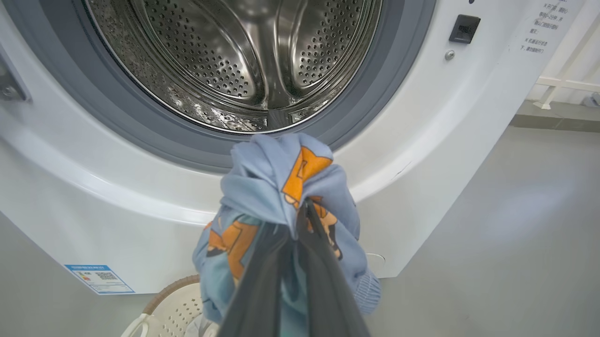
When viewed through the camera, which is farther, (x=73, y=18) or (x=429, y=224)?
(x=429, y=224)

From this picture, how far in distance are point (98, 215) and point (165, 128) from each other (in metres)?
0.133

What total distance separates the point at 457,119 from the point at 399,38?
0.352 ft

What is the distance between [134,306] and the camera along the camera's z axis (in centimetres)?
39.9

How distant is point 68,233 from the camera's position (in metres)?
0.271

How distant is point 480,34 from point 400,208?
0.216m

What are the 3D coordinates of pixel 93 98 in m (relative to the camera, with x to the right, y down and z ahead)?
(-0.177, -0.058, 0.190)

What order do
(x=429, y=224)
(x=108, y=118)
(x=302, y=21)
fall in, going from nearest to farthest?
1. (x=108, y=118)
2. (x=429, y=224)
3. (x=302, y=21)

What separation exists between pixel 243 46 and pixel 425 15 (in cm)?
38.0

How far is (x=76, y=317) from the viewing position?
0.375m

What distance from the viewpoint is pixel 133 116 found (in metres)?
0.214

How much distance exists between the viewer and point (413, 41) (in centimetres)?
19.5

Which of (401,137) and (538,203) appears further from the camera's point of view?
(538,203)

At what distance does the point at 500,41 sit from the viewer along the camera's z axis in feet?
0.630

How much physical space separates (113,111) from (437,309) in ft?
1.932

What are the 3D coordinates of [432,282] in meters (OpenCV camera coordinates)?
(0.276, 0.246, 0.477)

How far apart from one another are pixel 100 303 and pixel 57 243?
0.191 metres

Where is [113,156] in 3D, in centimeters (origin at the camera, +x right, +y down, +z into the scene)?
(-19.0, -0.9, 23.0)

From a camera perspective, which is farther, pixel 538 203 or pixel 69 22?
pixel 538 203

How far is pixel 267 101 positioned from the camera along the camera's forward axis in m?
0.546

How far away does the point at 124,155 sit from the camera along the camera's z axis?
23.1cm

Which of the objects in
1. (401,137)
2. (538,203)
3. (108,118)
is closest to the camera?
(108,118)

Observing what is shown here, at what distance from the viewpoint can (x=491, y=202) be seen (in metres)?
0.688
